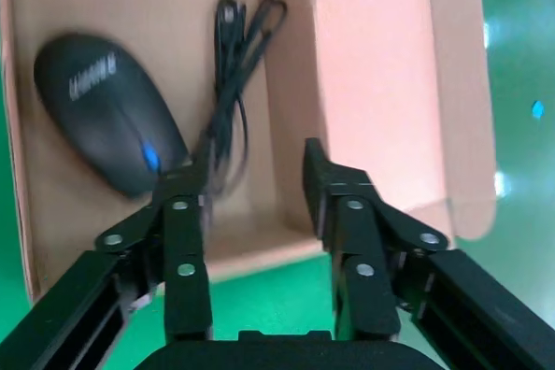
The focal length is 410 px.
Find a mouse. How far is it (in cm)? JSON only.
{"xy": [104, 103], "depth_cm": 23.9}
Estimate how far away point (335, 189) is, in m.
0.13
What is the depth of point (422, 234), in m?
0.11
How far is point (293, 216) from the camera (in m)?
0.30
